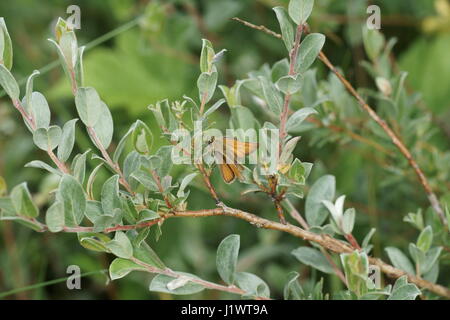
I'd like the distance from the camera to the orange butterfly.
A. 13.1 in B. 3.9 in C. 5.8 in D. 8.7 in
A. 13.1 in
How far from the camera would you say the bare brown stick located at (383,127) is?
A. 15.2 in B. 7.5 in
A. 15.2 in
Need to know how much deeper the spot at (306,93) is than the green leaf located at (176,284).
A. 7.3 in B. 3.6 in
B. 3.6 in
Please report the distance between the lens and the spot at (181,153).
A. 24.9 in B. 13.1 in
B. 13.1 in
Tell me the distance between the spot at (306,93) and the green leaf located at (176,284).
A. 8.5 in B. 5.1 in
B. 5.1 in
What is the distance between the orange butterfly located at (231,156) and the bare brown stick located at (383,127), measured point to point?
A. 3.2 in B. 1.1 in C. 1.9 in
A. 3.2 in
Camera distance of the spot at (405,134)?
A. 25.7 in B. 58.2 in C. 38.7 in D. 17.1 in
D. 17.1 in
